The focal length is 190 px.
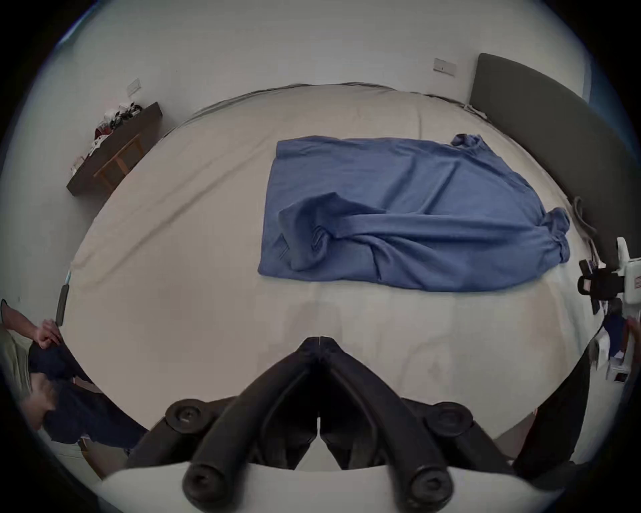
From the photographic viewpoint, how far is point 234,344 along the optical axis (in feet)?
0.55

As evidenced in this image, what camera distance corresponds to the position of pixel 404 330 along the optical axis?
165 mm

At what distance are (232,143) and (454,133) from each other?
67.7cm

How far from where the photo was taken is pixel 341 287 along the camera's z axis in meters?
0.19

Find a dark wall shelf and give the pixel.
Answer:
(115, 149)

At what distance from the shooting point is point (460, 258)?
0.20 meters

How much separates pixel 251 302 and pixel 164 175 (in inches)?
19.33

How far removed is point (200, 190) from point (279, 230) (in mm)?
218

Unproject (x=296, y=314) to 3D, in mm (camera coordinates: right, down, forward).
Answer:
(-24, 57, 182)

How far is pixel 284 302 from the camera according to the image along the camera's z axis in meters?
0.19

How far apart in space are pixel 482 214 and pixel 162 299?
0.50m

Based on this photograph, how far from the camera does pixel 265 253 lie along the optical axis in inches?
8.65

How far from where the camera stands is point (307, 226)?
204 mm

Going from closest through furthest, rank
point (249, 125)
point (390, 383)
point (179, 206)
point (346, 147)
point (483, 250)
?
1. point (390, 383)
2. point (483, 250)
3. point (179, 206)
4. point (346, 147)
5. point (249, 125)

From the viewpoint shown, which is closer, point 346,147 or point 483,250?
point 483,250

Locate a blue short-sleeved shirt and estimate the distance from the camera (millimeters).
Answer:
[409,211], 241 millimeters

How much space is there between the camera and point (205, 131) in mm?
527

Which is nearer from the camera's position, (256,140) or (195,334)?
(195,334)

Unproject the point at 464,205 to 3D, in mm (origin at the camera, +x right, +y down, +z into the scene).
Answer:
(239, -86, 249)
